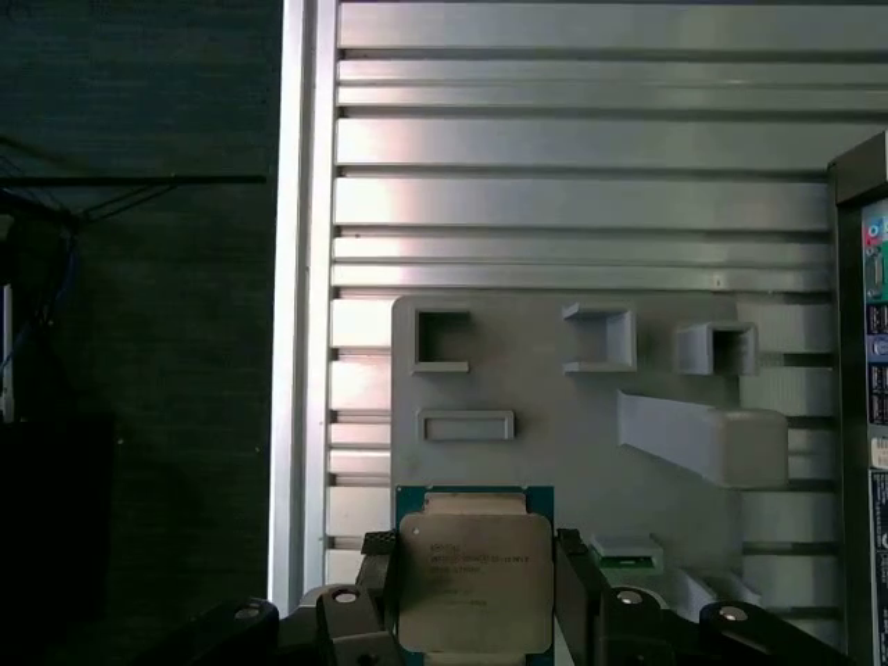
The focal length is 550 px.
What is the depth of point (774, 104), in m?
0.356
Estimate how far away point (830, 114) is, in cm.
35.6
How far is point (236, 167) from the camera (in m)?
1.222
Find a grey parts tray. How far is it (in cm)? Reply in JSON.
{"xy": [509, 382], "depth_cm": 34.4}
